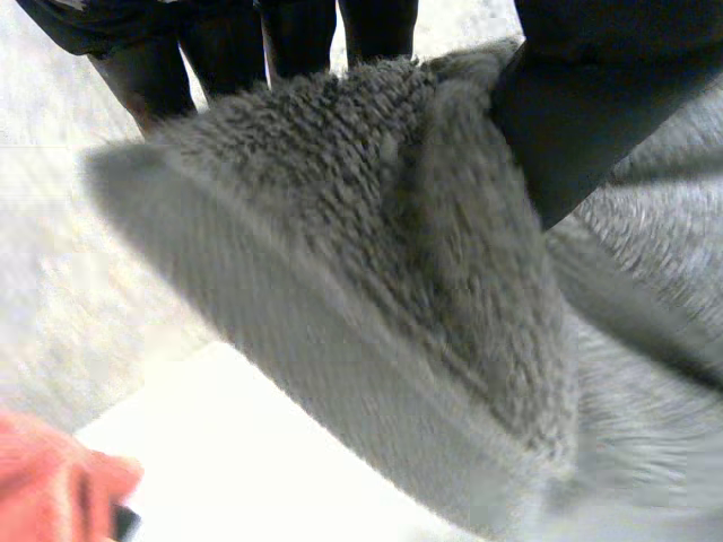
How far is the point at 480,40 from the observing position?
85.0 cm

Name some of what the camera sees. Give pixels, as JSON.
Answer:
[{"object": "towel", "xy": [373, 272]}]

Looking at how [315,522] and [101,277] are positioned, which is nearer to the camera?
[315,522]

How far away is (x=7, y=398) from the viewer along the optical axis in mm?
493

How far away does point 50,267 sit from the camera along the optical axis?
1.655 ft

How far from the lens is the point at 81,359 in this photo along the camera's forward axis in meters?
0.53

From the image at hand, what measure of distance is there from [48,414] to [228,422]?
0.873 feet

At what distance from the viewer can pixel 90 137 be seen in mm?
516

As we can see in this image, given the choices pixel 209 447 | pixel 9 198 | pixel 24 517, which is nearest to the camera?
pixel 24 517

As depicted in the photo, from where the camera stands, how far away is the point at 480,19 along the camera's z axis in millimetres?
845

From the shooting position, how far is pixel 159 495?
0.36 metres

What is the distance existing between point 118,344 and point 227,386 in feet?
0.57

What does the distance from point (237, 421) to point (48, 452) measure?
0.474ft

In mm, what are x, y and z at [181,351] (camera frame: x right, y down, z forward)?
(-243, 103, 592)

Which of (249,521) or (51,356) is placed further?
(51,356)

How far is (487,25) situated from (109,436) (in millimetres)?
927

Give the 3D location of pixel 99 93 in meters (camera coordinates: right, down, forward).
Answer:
(-0.309, -0.214, 0.517)

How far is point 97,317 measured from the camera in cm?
53.5
